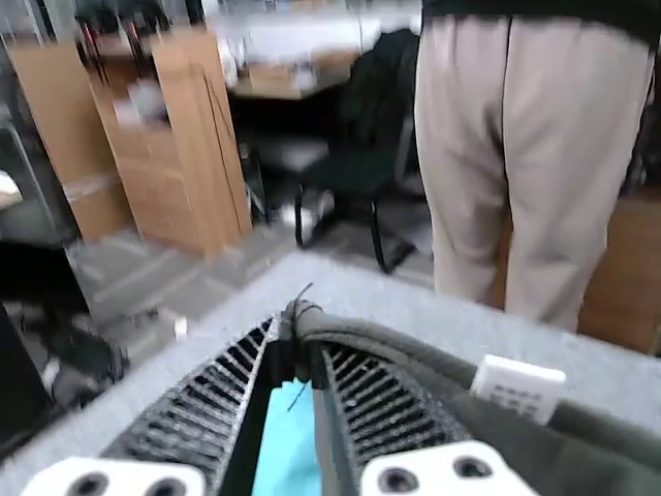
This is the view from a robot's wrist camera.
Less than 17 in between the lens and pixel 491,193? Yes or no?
No
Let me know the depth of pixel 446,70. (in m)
0.682 m
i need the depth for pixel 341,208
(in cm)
240.1 cm
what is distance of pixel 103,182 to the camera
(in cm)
254.4 cm
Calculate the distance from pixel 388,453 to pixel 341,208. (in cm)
233.2 cm
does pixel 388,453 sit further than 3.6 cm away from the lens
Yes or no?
Yes
